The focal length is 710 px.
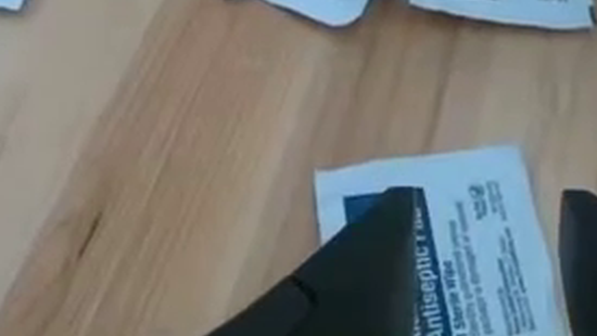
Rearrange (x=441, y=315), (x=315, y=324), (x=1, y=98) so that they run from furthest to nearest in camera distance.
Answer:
(x=1, y=98), (x=441, y=315), (x=315, y=324)

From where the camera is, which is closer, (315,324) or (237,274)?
(315,324)

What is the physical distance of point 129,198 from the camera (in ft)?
0.545

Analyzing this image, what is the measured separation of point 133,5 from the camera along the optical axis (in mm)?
188

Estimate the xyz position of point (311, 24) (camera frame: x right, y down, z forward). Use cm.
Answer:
(0.4, -3.8, 18.5)

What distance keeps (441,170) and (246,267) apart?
50 mm

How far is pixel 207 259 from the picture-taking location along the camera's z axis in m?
0.160

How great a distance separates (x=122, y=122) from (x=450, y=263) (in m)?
0.083

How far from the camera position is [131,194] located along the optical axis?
167mm

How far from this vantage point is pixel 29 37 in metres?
0.185

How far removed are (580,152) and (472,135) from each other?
0.027 m

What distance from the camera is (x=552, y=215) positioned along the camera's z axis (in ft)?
0.526

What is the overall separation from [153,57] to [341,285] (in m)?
0.121

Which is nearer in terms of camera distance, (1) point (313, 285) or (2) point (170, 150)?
(1) point (313, 285)

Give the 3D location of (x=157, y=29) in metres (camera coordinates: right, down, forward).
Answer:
(-0.035, -0.036, 0.185)

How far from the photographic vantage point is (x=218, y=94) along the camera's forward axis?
17.7cm

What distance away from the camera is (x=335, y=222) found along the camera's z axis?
16.1cm
